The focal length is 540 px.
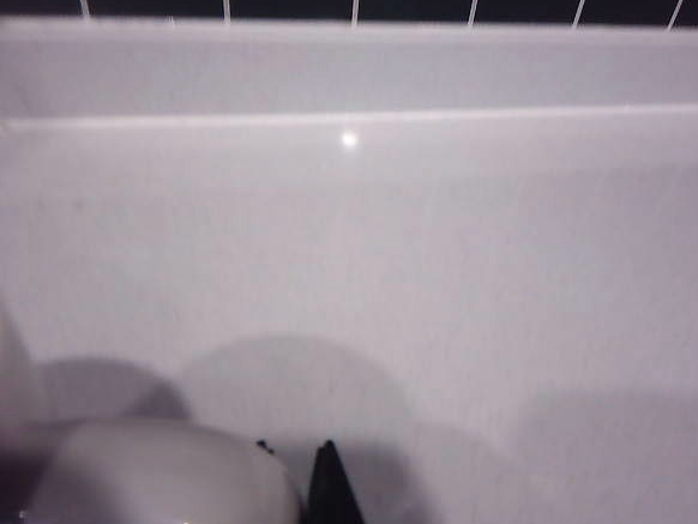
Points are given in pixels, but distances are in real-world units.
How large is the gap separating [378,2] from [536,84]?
0.418ft

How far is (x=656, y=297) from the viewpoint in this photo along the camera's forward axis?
0.255 metres

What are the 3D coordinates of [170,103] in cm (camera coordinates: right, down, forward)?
(-10.9, -9.7, 33.3)

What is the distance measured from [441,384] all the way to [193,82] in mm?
233

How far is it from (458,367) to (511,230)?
10.0 cm

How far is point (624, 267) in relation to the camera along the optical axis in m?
0.269

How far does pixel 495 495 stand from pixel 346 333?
0.267 ft

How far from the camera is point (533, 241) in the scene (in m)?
0.280

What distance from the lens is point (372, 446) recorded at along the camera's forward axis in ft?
0.614

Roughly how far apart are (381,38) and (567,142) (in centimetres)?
14.3

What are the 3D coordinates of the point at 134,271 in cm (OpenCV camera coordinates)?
(-9.4, 0.4, 24.2)

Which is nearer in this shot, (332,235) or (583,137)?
(332,235)

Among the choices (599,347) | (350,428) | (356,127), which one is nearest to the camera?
(350,428)

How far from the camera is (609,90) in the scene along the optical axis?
0.394 metres

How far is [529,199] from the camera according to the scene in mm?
309

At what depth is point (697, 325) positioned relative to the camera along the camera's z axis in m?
0.243

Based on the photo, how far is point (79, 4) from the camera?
29.7cm

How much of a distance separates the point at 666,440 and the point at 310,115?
0.266m

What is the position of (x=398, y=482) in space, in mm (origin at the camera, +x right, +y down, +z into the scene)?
(16, 71, 178)

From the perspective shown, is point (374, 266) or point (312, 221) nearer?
point (374, 266)

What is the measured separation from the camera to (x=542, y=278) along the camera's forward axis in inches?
10.20

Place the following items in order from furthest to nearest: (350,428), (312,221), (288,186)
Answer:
(288,186) → (312,221) → (350,428)

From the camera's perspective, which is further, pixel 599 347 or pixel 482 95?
pixel 482 95
